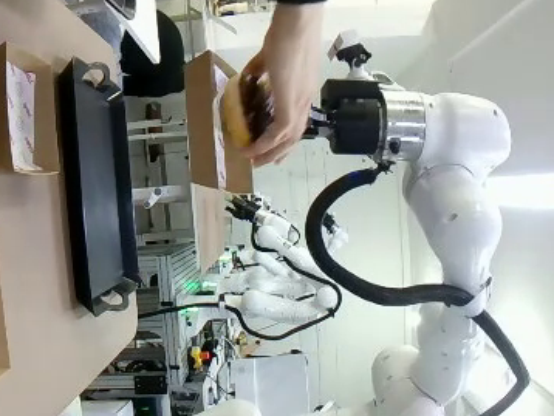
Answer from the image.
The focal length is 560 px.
Of the two, the spot at (x=194, y=319) and the spot at (x=525, y=70), which is closest to the camera?
the spot at (x=194, y=319)
Of the two, the spot at (x=550, y=13) and the spot at (x=205, y=70), which is closest to the camera?
the spot at (x=205, y=70)
Of the two, the spot at (x=553, y=269) and the spot at (x=440, y=53), which is closest to the camera?
the spot at (x=553, y=269)
How far does the camera sit from the spot at (x=525, y=218) in m? Roughly is fine.
3.2 meters
Using depth, how far is the spot at (x=440, y=53) from the spot at (x=205, y=70) in m? Roughly is fine.
4.2 meters
